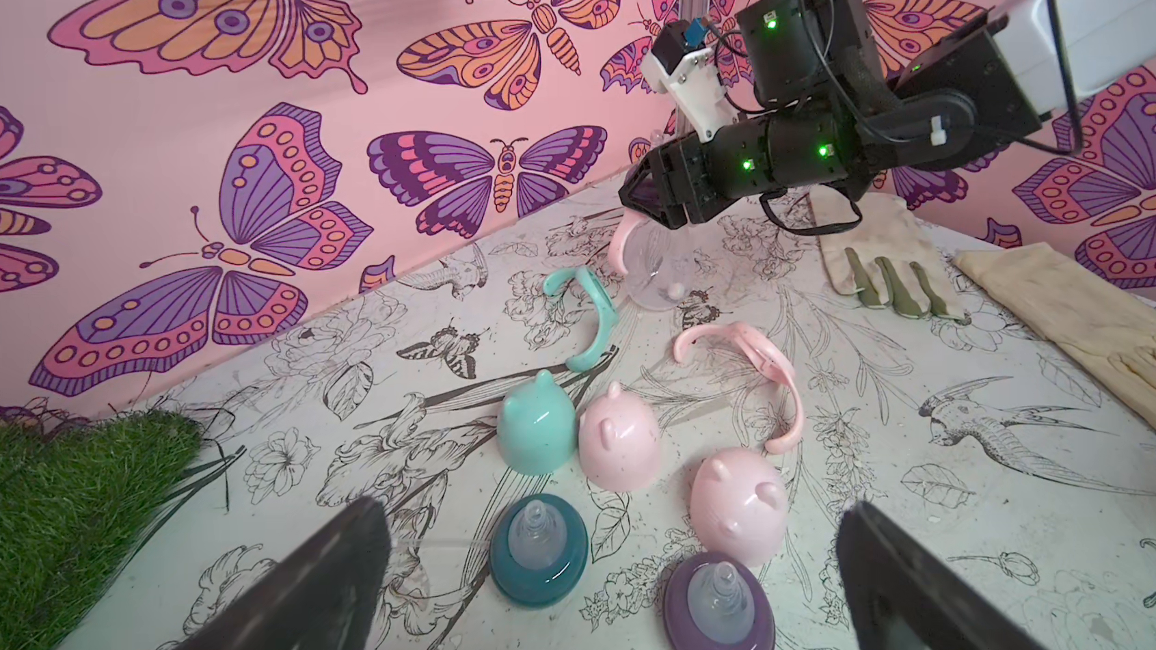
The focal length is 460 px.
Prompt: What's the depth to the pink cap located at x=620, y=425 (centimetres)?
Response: approx. 34.7 centimetres

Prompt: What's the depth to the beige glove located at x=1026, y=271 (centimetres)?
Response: approx. 51.9 centimetres

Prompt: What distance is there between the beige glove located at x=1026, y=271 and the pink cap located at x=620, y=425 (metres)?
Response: approx. 0.504 metres

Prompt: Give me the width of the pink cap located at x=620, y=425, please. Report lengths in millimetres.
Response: approx. 63 millimetres

